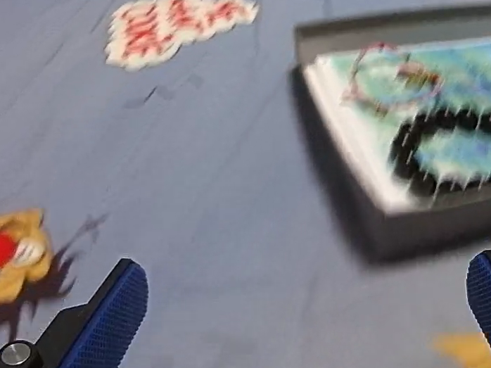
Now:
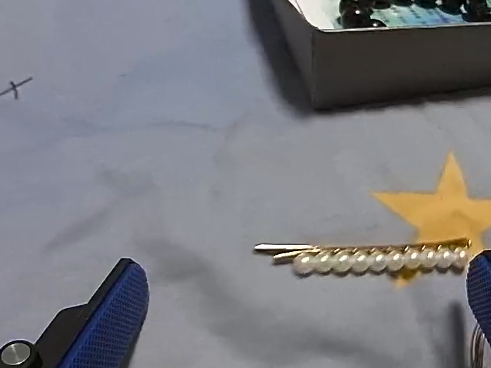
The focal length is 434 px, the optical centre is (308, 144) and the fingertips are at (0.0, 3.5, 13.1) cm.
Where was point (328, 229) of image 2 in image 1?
out of view
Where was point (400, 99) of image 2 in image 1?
[451, 243]
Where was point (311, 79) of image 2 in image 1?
[376, 240]
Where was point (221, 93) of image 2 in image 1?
[294, 245]
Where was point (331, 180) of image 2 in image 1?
[397, 330]
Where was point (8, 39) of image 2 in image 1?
[72, 165]
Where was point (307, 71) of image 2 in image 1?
[369, 226]
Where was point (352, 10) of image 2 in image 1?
[403, 157]
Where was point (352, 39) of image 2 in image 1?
[412, 216]
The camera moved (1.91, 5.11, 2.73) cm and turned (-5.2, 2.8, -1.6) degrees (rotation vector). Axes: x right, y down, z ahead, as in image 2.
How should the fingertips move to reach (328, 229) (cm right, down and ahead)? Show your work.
Same point in image 1: out of view, so can't triangulate
Depth by eye ≈ 13.3 cm
Right of the camera = (x - centre x) * depth / focal length = (328 - 308) * 13.3 / 434 = 0.6 cm
Down from the camera = (y - centre y) * depth / focal length = (229 - 144) * 13.3 / 434 = 2.6 cm
From the fingertips = (right, down, depth) - fingertips = (0.6, 2.6, 13.3) - (0.0, 3.5, 13.1) = (0.6, -0.9, 0.2) cm
If I closed now, would that point be between the fingertips? yes
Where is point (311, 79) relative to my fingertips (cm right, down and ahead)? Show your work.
Same point in image 1: (376, 240)
Lens distortion: small
Without the rotation = (376, 240) rotated by (5.2, -2.8, 1.6) degrees = (351, 200)
Parallax in y = 200 - 79 = 121 px
Pixels from centre = 200 - 144 = 56 px
Depth = (focal length * move down - pixels from centre * move ahead) / parallax = (434 * 5.11 - 56 * 2.73) / 121 = (2217.74 - 152.88) / 121 = 2064.86 / 121 = 17.1 cm
Right of the camera = (x - centre x) * depth / focal length = (311 - 308) * 17.1 / 434 = 0.1 cm
Down from the camera = (y - centre y) * depth / focal length = (79 - 144) * 17.1 / 434 = -2.6 cm
From the fingertips = (right, down, depth) - fingertips = (0.1, -2.6, 17.1) - (0.0, 3.5, 13.1) = (0.1, -6.1, 4.0) cm
If I closed now, would that point be between the fingertips? no
